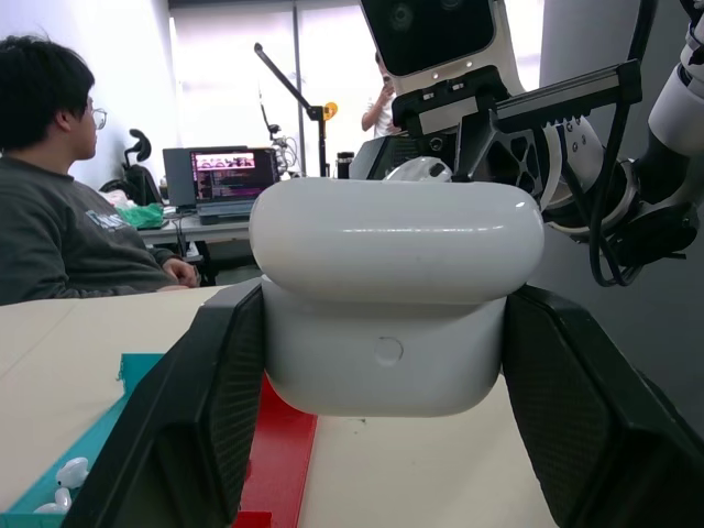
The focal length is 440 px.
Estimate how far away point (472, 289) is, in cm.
7.7
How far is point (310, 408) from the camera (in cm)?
9.3
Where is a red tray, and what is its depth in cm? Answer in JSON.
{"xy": [282, 486], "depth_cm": 27.8}
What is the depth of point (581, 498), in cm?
6.5
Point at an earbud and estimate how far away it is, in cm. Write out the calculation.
Pixel: (72, 475)
Edge pixels: (72, 460), (72, 488)
Span in pixels = 488 - 460 = 28 px
Actual span ~ 1.6 cm
Distance from the camera = focal length * actual span / span in pixels = 440 * 1.6 / 28 = 25.1 cm
